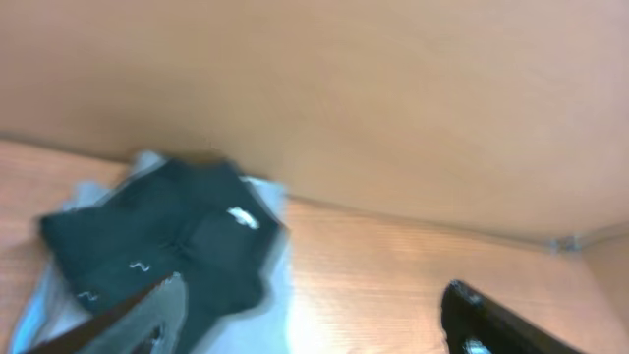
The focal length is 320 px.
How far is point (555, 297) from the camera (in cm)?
86.1
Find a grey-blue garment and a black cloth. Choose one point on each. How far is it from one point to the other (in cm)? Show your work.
Grey-blue garment: pixel (250, 332), depth ≈ 37.1 cm
Black cloth: pixel (162, 230), depth ≈ 31.2 cm
Gap in the image plane ≈ 14.9 cm
Depth gap = 37.1 − 31.2 = 5.9 cm
Total distance = √(gap in the image plane² + depth gap²) = √(14.9² + 5.9²) = 16.0 cm
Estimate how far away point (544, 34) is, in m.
0.30
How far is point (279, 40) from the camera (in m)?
0.30
